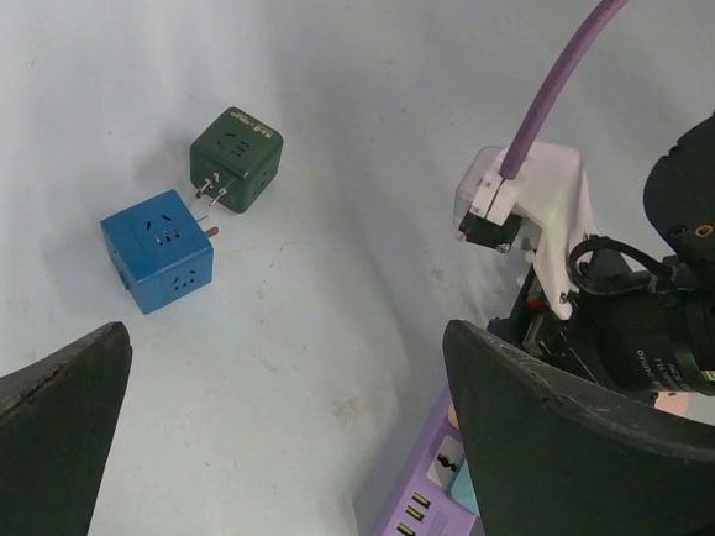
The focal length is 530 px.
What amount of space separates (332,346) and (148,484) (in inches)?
6.47

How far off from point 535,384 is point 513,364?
1.0 centimetres

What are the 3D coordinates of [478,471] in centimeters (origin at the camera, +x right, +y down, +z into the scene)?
(2.8, 4.7, 12.6)

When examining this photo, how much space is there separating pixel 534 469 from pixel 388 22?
0.61 m

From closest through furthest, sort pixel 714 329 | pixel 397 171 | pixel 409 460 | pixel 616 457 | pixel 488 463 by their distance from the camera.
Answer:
pixel 616 457 → pixel 488 463 → pixel 714 329 → pixel 409 460 → pixel 397 171

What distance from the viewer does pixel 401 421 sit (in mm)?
404

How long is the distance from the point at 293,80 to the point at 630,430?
0.52 meters

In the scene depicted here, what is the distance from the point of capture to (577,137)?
603mm

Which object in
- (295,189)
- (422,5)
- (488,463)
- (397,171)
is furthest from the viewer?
(422,5)

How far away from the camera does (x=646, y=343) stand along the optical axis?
24.6cm

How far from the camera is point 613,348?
0.839ft

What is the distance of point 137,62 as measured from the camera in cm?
49.6

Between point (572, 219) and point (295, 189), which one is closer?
point (572, 219)

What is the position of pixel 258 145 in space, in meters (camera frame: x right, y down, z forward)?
(-0.079, -0.098, 0.415)

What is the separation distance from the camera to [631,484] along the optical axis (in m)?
0.07

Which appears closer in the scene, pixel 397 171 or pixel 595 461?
pixel 595 461

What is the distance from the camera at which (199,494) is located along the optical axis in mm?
342

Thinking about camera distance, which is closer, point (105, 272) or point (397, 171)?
point (105, 272)

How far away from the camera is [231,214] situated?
17.57 inches

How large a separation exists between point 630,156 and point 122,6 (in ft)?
1.85

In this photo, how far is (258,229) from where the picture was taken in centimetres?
44.6

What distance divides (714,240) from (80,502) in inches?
7.70

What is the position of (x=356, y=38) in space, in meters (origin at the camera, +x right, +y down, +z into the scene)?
(-0.003, -0.253, 0.589)
